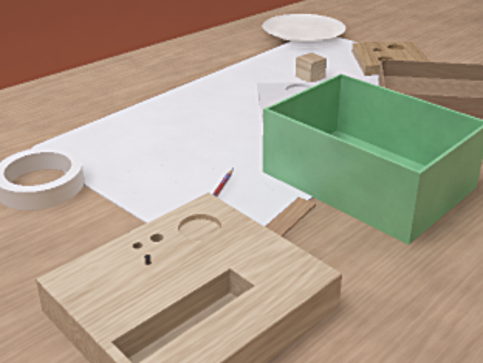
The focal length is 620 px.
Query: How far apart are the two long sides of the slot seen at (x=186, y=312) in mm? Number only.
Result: 31
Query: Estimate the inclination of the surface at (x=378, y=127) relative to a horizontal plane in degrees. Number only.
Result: 90
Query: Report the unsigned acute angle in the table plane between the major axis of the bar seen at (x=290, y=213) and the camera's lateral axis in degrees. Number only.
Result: 54
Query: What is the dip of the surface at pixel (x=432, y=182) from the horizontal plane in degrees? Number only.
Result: 90
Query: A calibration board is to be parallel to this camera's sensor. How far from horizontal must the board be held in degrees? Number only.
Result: 58
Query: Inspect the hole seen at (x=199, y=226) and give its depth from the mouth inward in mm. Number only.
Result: 7
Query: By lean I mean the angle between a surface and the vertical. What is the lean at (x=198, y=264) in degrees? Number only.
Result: 90
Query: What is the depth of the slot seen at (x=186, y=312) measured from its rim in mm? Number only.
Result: 28
